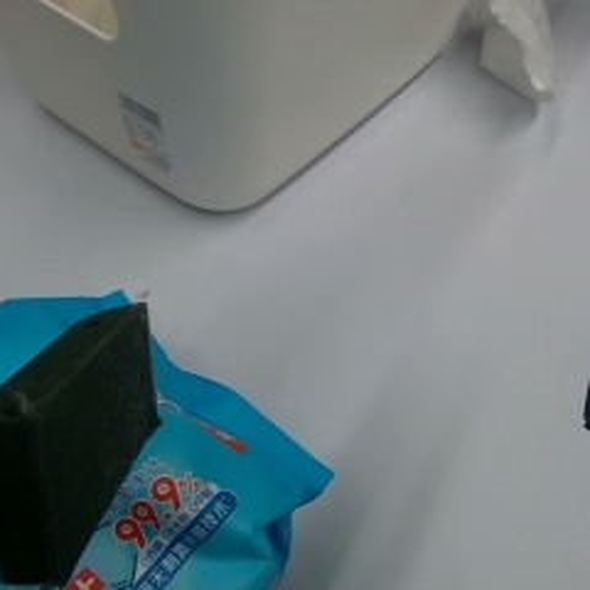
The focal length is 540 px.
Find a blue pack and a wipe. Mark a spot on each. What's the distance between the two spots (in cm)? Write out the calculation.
Blue pack: at (210, 490), depth: about 14.0 cm
Wipe: at (515, 43), depth: about 32.4 cm
Gap across the image: about 25.2 cm
Depth gap = 32.4 - 14.0 = 18.4 cm
Straight-line distance = sqrt(gap across the image^2 + depth gap^2) = sqrt(25.2^2 + 18.4^2) = 31.2 cm
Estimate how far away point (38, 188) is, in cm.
27.3
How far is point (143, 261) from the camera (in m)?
0.255
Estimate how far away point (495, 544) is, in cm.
20.0
